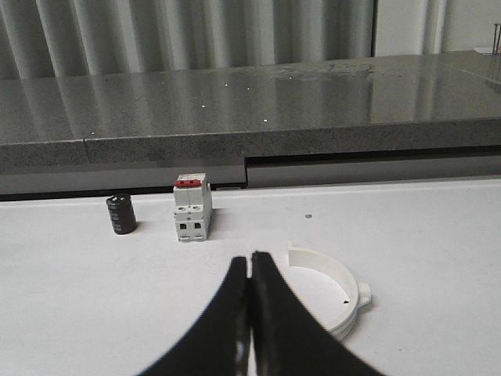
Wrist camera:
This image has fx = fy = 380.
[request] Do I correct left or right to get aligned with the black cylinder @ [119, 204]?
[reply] Left
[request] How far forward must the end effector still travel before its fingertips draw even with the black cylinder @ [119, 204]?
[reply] Roughly 0.346m
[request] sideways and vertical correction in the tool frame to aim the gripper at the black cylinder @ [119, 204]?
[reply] Left 0.168m, down 0.130m
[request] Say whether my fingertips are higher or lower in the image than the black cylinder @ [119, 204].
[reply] Lower
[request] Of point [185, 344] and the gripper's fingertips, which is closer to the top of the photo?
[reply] The gripper's fingertips
